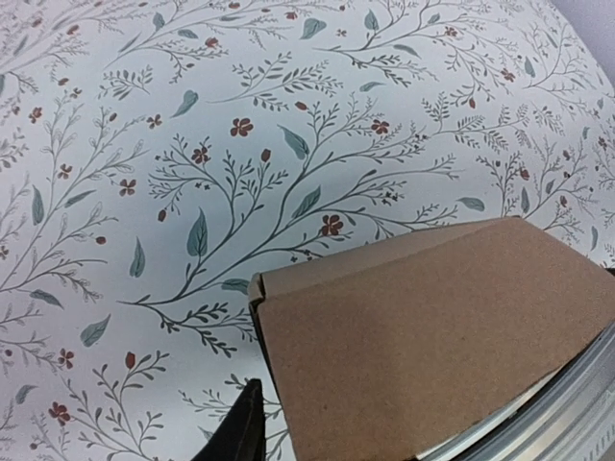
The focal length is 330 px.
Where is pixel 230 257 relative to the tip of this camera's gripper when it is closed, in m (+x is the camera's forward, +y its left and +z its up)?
(0.114, 0.048, 0.032)

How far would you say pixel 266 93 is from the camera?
0.237 meters

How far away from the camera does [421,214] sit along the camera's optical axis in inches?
8.96

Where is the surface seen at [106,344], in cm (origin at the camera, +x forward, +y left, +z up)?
(18.4, 13.5, -8.0)

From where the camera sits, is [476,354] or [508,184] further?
[508,184]

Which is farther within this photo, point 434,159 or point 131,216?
point 434,159

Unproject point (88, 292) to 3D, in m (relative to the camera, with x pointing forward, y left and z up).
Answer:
(0.190, 0.150, -0.046)

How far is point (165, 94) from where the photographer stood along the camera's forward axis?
0.751ft

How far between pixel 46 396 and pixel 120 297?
4.22 inches

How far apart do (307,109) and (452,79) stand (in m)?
0.145

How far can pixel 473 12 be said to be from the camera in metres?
0.295

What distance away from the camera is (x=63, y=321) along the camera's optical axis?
0.183m

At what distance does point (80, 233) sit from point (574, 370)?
43.2 cm

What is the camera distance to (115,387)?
0.178 metres

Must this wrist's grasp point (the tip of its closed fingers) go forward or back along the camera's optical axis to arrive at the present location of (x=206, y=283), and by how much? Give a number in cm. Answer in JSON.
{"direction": "forward", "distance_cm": 10.9}

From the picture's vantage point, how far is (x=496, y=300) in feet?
0.251

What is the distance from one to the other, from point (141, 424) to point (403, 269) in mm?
201

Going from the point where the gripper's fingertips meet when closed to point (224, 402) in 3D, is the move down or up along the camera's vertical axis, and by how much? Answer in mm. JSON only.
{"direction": "down", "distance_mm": 61}

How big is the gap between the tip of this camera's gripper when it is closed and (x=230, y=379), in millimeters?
117

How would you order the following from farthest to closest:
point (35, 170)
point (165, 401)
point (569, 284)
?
point (35, 170)
point (165, 401)
point (569, 284)

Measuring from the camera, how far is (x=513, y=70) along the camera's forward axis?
27.9 centimetres

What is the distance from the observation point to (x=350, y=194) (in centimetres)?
22.5

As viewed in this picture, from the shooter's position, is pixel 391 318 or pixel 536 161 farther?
pixel 536 161

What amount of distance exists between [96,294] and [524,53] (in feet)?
1.592

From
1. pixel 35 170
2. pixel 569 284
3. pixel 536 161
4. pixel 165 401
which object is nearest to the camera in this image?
pixel 569 284

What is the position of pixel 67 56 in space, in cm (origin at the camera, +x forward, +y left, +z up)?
(23.0, 22.9, 16.4)

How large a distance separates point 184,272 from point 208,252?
0.068 feet
